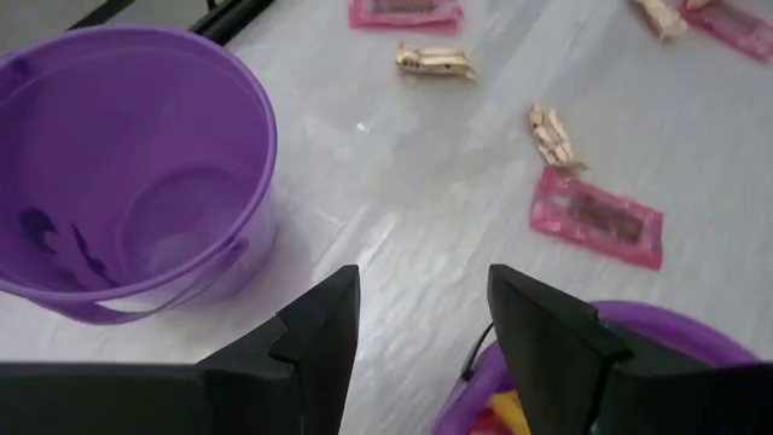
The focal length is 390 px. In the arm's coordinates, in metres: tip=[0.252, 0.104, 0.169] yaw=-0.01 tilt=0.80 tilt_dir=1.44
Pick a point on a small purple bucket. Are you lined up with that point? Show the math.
Small purple bucket: at (133, 181)
Where the gripper would land if lowered vertically: (373, 357)
Offset right in the image ≈ -0.171 m
Offset up in the image ≈ 0.110 m
Image right, in the arm's axes = (cos(yaw), sin(yaw)) = (cos(-0.01), sin(-0.01)) = (1.000, -0.010)
Image up, in the arm's axes = (-sin(yaw), cos(yaw)) = (0.010, 1.000)
Move = offset right × image right + offset up × image up = -0.171 × (1.000, -0.010) + 0.110 × (0.010, 1.000) = (-0.170, 0.112) m
New position = tip + move = (0.252, 0.104) + (-0.170, 0.112) = (0.082, 0.216) m
Distance to move = √((-0.170)² + 0.112²) = 0.204 m
Lined up (within 0.02 m)? 0.204 ≥ 0.02, so no
